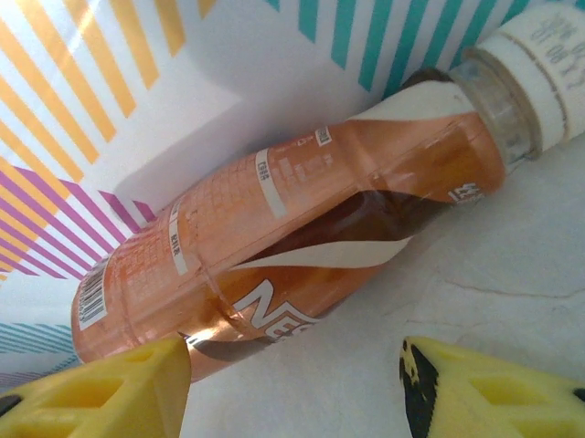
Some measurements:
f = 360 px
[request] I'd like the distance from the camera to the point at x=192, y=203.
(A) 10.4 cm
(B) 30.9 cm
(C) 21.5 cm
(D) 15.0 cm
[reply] A
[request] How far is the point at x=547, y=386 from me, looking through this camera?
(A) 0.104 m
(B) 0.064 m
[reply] B
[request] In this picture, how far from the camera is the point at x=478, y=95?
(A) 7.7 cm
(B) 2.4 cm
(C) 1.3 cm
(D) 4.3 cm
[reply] A
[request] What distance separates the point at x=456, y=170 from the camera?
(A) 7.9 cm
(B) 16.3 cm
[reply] A
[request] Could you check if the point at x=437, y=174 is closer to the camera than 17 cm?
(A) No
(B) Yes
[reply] B
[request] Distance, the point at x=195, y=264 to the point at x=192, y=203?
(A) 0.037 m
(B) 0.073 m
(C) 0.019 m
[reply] C
